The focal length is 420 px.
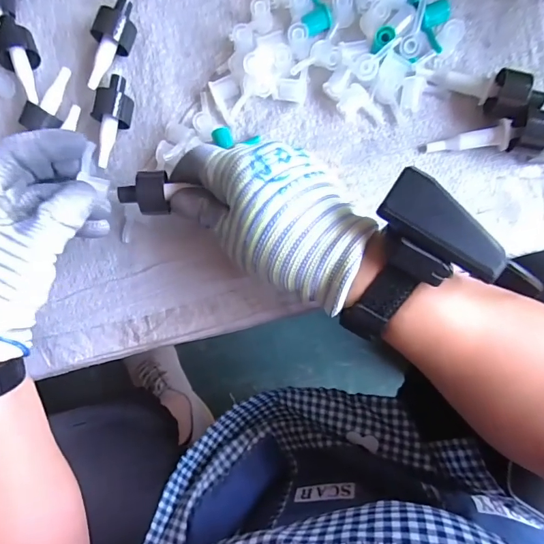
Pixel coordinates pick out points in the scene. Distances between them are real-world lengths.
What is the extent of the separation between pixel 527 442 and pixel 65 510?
0.316 m

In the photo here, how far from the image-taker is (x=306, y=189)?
0.256 meters

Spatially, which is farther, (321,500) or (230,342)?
(230,342)

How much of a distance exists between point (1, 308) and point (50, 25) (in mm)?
257

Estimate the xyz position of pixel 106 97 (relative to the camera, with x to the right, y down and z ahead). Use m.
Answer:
(-0.129, -0.134, 0.341)

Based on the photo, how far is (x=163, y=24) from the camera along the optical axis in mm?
362

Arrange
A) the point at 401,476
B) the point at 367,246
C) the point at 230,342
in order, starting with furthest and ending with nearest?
the point at 230,342
the point at 401,476
the point at 367,246

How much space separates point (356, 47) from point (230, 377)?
58.0cm

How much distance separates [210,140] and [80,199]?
0.116 meters

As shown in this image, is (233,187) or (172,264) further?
(172,264)

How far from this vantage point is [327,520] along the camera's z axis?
0.247m

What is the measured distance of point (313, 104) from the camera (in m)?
0.349

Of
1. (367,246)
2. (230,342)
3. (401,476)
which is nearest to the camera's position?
(367,246)

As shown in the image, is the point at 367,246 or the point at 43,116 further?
the point at 43,116

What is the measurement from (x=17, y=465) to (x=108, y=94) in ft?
0.912

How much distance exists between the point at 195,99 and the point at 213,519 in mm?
369

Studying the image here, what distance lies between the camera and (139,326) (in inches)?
13.97

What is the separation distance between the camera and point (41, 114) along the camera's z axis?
34.7 centimetres

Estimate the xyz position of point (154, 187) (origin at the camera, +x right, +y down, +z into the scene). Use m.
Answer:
(-0.081, -0.057, 0.294)

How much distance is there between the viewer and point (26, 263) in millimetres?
249

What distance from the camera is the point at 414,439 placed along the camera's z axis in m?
0.362

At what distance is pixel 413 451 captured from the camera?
0.360 meters

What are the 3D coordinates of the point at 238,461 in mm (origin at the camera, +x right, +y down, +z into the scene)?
(-34, 189, 398)
